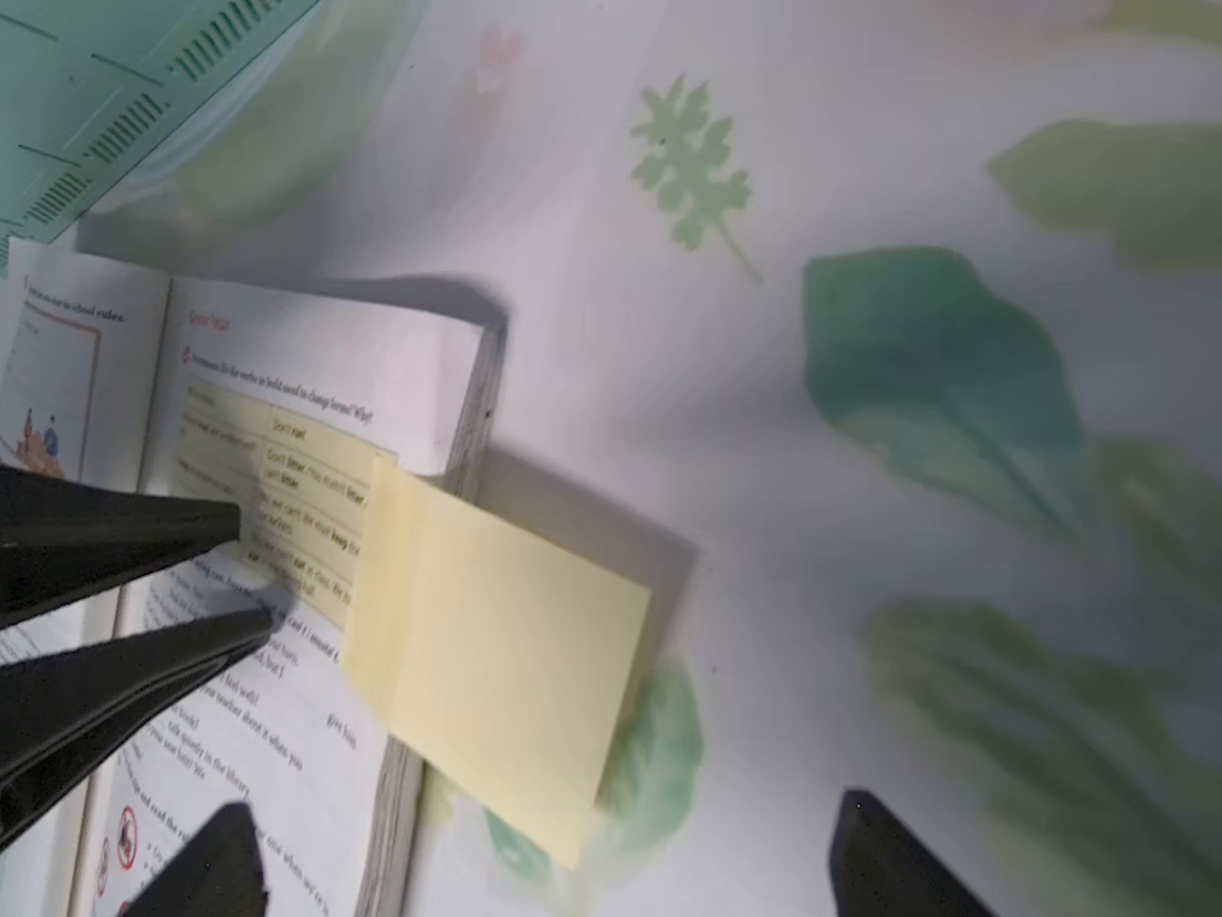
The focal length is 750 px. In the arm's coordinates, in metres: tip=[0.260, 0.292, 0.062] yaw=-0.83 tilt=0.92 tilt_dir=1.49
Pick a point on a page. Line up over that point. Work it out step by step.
Page: at (298, 384)
Going straight down, the gripper lands at: (719, 738)
Offset right in the image ~ -0.120 m
Offset up in the image ~ 0.072 m
Image right, in the arm's axes = (cos(yaw), sin(yaw)) = (cos(-0.83), sin(-0.83)) = (0.675, -0.738)
Image up, in the arm's axes = (-sin(yaw), cos(yaw)) = (0.738, 0.675)
Move = offset right * image right + offset up * image up = -0.120 * (0.675, -0.738) + 0.072 * (0.738, 0.675) = (-0.028, 0.137) m
New position = tip + move = (0.260, 0.292) + (-0.028, 0.137) = (0.232, 0.429) m
Distance to move = sqrt((-0.028)**2 + 0.137**2) = 0.140 m
Already lined up (within 0.02 m)? 0.140 >= 0.02, so no
